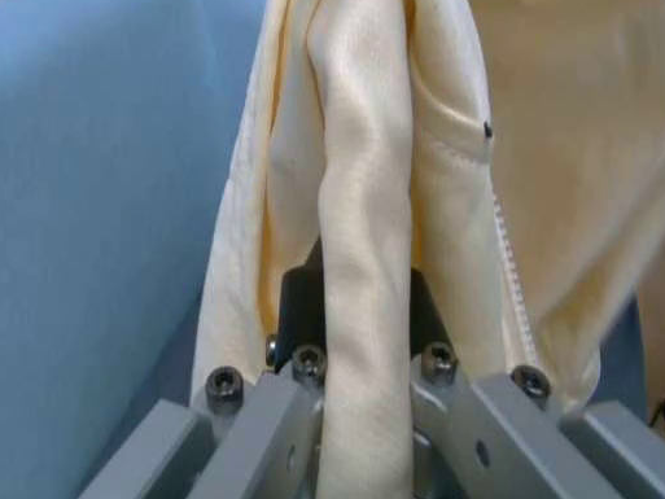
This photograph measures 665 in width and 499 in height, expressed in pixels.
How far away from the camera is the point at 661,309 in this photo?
1.10m

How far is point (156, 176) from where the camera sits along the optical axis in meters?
0.58

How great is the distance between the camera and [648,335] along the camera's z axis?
106.0 centimetres

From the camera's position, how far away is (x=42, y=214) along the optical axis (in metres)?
0.43

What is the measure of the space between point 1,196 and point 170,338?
0.969 ft

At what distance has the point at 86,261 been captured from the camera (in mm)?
487

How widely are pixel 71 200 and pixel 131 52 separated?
0.530 ft

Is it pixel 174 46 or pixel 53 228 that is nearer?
pixel 53 228

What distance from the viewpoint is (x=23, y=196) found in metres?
0.41

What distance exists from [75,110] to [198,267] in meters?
0.28

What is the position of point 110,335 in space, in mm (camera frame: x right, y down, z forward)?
(-293, 85, 535)

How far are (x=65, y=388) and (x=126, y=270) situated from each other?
0.432 feet

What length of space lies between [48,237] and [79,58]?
0.16 metres

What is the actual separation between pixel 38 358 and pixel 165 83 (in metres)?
0.31

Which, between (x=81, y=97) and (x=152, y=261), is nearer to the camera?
(x=81, y=97)

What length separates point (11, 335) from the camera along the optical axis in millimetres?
412

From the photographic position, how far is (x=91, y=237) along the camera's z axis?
492mm

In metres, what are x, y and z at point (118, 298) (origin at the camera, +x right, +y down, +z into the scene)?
(-0.285, 0.049, 0.541)

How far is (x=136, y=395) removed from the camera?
22.94 inches

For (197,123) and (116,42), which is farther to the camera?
(197,123)

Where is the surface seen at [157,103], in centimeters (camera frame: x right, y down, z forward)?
(-24.2, -15.1, 56.9)
